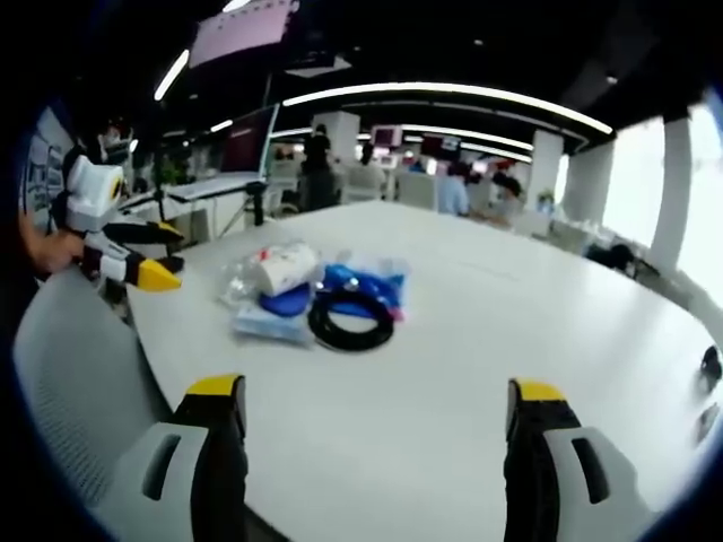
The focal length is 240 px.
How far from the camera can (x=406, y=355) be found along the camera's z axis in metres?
0.268

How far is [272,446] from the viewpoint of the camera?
147mm

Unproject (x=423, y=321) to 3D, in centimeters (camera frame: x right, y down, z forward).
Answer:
(7.1, 6.6, 33.2)

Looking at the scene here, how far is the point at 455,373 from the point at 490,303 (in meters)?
0.195

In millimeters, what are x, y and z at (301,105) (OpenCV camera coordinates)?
(-1597, -3776, 4186)

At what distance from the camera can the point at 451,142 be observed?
290.6cm

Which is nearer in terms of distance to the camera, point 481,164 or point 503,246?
point 503,246

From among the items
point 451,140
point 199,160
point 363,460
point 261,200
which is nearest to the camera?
point 363,460

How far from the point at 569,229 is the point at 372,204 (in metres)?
3.410

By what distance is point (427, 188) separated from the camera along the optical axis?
2.073 meters

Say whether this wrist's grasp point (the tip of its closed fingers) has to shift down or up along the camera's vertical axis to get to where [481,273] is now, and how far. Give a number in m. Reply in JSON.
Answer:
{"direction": "up", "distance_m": 0.058}

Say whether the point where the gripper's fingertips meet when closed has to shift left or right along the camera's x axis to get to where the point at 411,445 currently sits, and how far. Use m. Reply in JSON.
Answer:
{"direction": "right", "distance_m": 0.022}

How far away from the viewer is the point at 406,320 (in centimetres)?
33.0

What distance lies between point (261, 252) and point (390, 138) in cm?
342.9

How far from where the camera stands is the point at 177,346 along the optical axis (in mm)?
219

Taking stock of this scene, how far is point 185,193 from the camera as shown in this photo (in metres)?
0.495

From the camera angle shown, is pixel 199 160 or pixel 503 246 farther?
pixel 199 160

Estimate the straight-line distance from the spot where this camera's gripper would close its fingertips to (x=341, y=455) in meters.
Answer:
0.100

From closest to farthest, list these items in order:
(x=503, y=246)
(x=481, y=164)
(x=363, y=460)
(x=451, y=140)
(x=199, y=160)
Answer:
(x=363, y=460)
(x=503, y=246)
(x=451, y=140)
(x=199, y=160)
(x=481, y=164)

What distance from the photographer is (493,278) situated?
48.6 centimetres

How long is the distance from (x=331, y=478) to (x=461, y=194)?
7.737 ft

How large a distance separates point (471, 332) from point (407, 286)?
14.7 centimetres

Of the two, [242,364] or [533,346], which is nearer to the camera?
[242,364]

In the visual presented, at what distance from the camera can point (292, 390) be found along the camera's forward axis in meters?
0.207

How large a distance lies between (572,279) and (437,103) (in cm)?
503.7

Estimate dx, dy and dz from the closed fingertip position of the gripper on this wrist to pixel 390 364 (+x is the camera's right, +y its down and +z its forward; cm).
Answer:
(0.8, 4.4, 12.6)

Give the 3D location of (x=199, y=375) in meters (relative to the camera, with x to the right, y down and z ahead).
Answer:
(-0.188, 0.109, 0.193)
